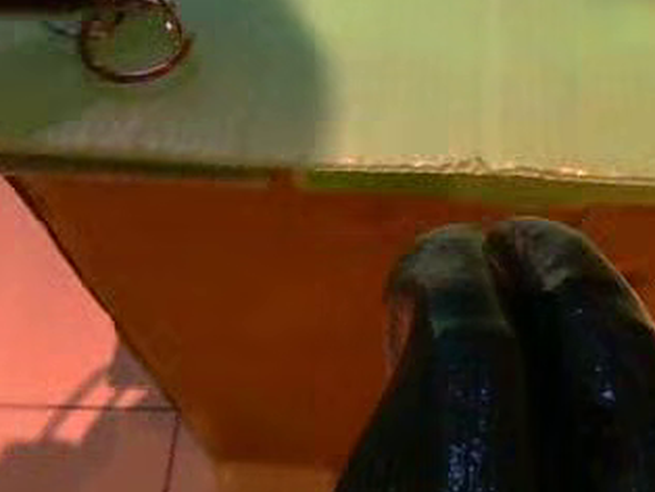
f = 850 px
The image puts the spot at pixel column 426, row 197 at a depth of 18.5 cm.
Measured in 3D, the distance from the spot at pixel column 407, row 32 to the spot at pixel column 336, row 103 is 2.6 cm.
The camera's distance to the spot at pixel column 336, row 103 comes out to 18.6 cm.
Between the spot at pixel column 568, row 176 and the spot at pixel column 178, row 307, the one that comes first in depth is the spot at pixel column 568, row 176.
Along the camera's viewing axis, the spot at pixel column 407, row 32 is 19.5 cm out.
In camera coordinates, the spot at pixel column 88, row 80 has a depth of 19.3 cm.
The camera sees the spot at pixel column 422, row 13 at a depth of 19.7 cm.
